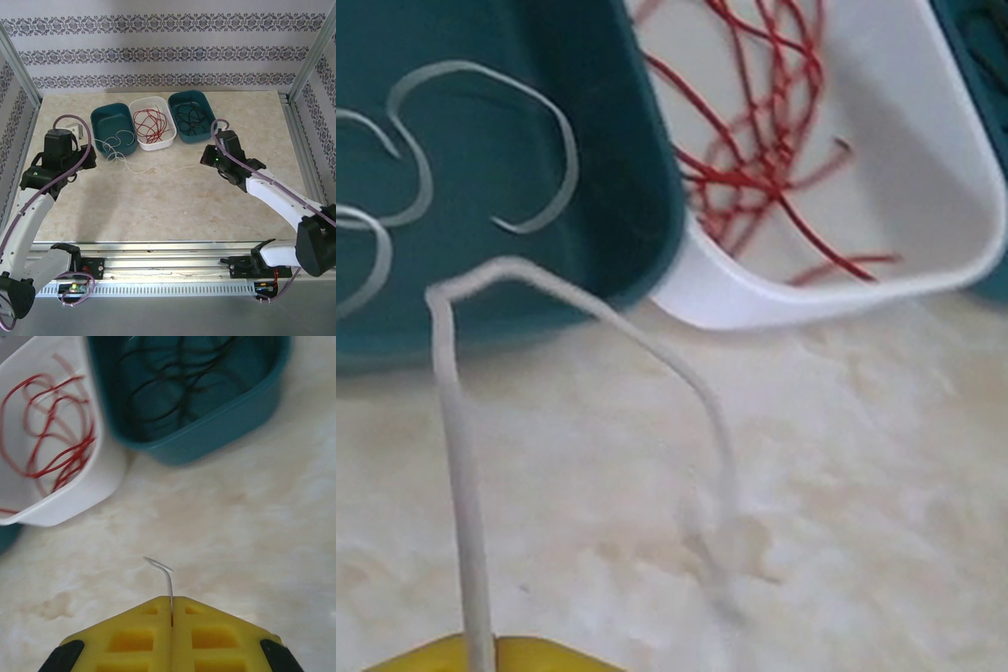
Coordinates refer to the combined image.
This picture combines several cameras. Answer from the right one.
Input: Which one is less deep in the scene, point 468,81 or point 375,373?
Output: point 375,373
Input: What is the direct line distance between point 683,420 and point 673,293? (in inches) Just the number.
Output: 2.0
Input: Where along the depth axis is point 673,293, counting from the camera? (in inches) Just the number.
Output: 14.8
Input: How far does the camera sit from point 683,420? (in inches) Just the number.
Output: 15.2
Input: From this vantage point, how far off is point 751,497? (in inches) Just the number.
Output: 15.3
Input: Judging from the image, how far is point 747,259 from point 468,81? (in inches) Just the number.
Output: 5.6
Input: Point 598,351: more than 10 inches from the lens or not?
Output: Yep.
